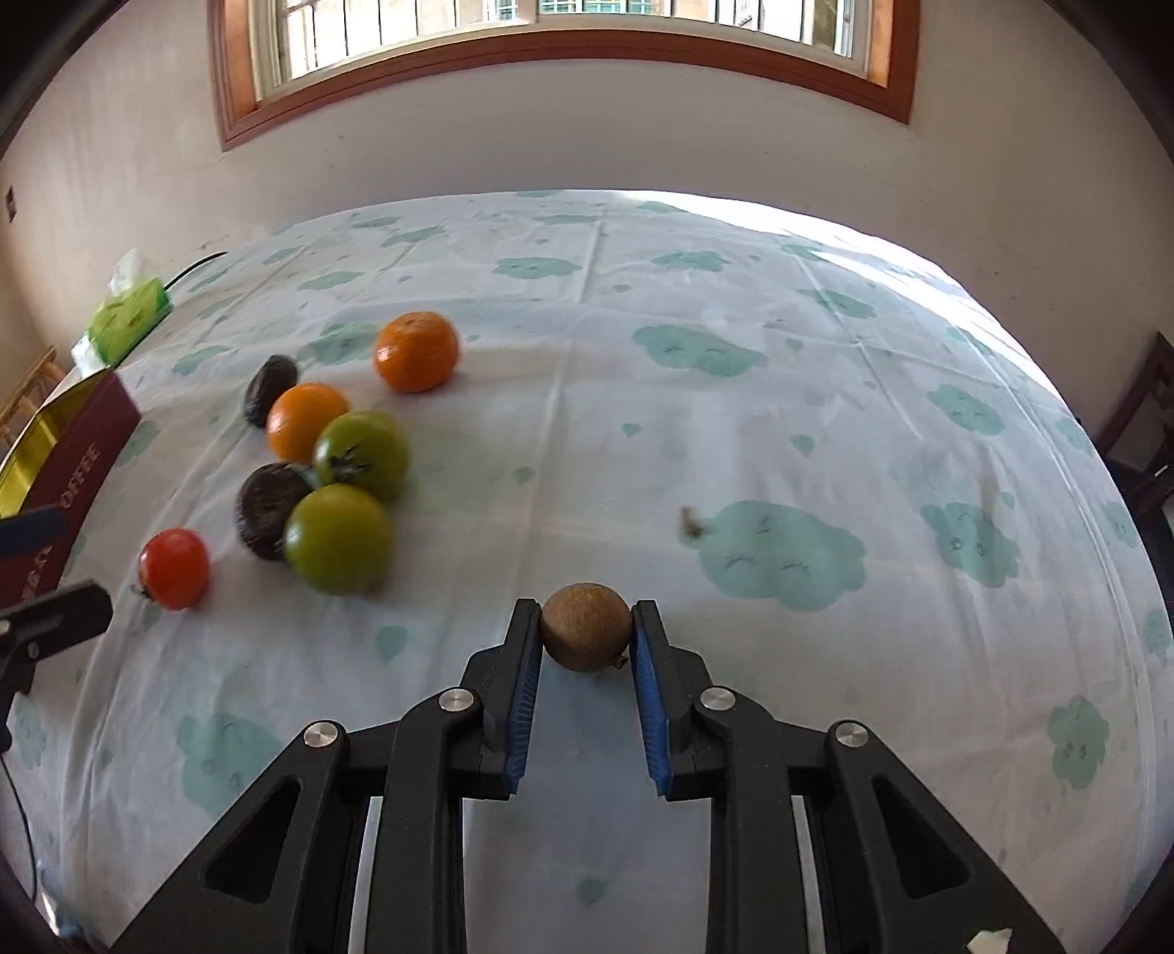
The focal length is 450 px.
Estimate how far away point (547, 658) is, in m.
0.12
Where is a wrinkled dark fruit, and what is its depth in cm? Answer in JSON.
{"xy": [275, 488], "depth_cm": 13.5}
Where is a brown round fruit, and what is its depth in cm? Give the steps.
Pixel: (585, 627)
Opposite edges: (586, 583), (586, 671)
Size in the image = 671 - 583 = 88 px
True size ≈ 2.2 cm
Distance from the camera = focal length * true size / size in the image = 450 * 2.2 / 88 = 11.3 cm
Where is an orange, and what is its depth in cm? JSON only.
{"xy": [417, 349], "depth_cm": 18.3}
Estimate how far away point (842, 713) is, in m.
0.11
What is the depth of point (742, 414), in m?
0.19
